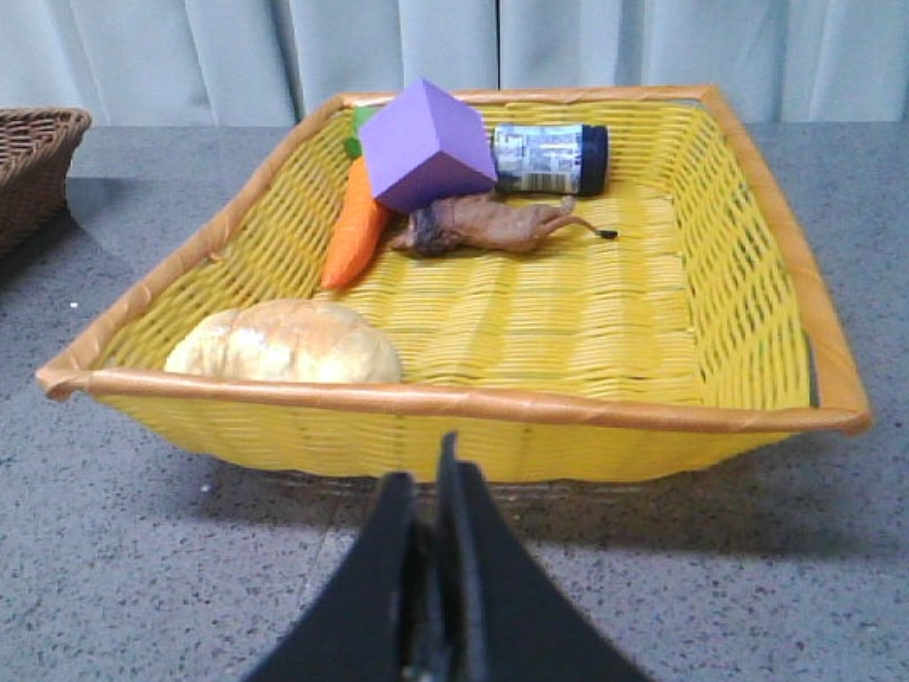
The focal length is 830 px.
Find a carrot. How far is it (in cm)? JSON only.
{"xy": [357, 231], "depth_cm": 50.3}
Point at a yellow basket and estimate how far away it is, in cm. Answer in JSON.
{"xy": [667, 349], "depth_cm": 41.3}
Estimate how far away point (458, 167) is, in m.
0.505
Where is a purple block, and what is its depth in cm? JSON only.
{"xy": [425, 143], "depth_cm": 49.5}
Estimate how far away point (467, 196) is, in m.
0.521
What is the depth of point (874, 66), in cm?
67.1
